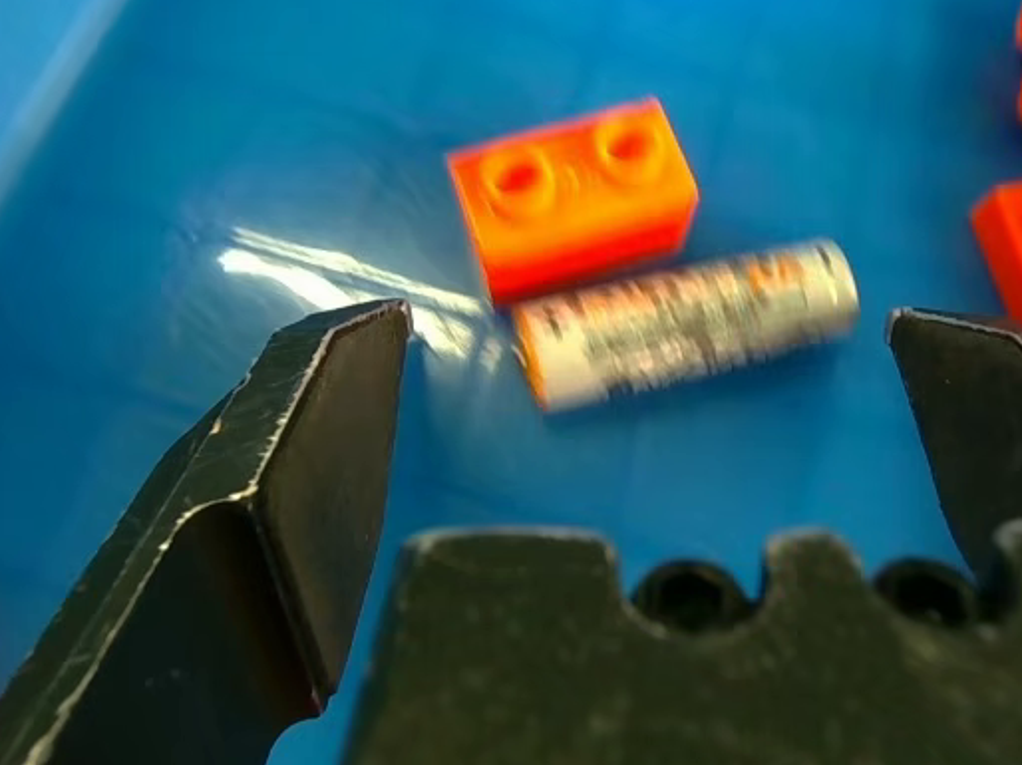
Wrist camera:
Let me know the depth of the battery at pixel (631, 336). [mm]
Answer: ~104mm.
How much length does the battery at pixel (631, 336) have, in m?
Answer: ~0.047m.
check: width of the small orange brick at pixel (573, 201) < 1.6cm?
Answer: No.
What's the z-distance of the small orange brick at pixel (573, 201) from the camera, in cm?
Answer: ~10.3cm.
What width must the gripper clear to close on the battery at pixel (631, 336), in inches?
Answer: ~0.6in.
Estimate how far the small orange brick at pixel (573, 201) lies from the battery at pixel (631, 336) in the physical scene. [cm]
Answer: ~1.9cm.
